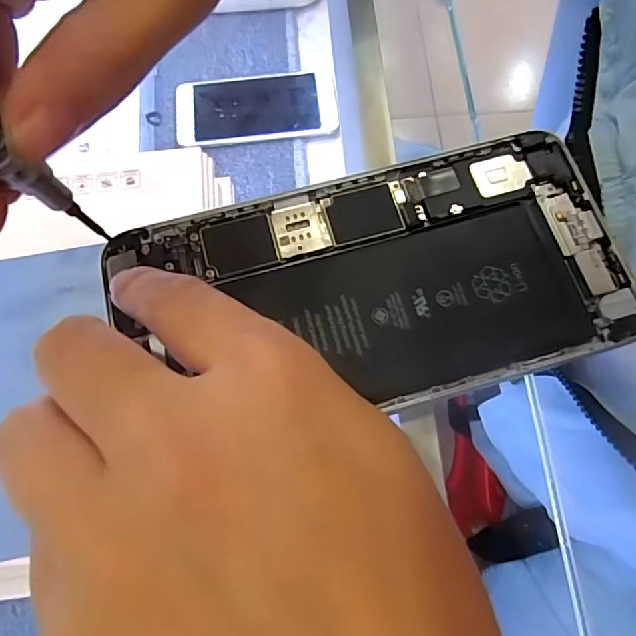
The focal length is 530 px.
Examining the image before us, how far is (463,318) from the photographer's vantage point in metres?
0.161

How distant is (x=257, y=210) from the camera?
0.566ft

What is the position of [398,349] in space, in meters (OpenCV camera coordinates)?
(0.024, 0.009, 0.159)

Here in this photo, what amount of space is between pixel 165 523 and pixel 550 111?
27.2 centimetres

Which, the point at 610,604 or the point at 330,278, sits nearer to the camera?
the point at 330,278

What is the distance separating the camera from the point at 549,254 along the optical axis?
166mm

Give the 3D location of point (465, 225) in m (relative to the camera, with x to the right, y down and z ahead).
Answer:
(0.048, -0.030, 0.169)

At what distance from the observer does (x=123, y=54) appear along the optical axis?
0.353 feet

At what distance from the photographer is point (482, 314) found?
161 millimetres

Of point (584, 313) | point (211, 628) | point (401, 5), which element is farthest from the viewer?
point (401, 5)

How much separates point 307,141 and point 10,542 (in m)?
0.387

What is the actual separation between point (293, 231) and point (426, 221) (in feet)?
0.143

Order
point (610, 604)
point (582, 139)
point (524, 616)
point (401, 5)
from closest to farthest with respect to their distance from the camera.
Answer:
1. point (582, 139)
2. point (610, 604)
3. point (524, 616)
4. point (401, 5)

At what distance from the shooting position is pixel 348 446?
3.95 inches

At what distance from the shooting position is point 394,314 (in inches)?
6.36

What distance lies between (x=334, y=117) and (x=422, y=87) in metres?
0.253

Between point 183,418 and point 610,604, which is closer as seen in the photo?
point 183,418

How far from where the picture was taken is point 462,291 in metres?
0.163

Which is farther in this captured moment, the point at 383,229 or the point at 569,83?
the point at 569,83

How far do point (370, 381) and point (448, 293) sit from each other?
0.036 m

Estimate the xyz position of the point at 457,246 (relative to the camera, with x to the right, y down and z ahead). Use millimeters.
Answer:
(45, -23, 168)

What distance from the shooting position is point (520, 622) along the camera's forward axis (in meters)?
0.489

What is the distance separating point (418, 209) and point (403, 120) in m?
0.593
